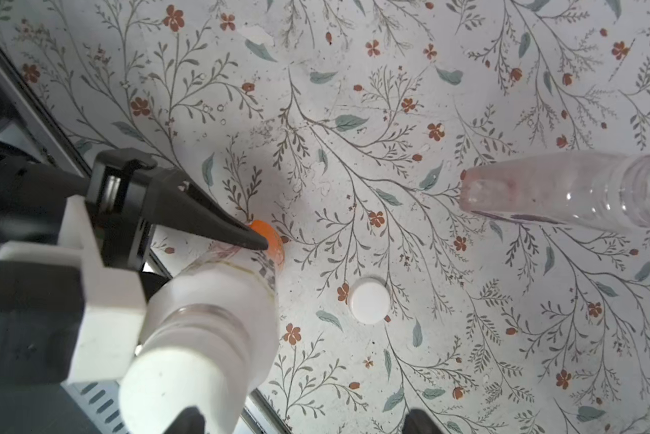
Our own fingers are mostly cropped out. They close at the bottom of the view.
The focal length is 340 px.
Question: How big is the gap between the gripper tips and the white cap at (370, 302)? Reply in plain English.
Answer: The Euclidean distance from the gripper fingertips to the white cap at (370, 302) is 9.3 inches.

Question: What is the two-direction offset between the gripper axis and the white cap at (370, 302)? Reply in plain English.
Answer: To line the gripper up with the white cap at (370, 302) in its own frame, it should move 2.4 inches right and 4.2 inches down.

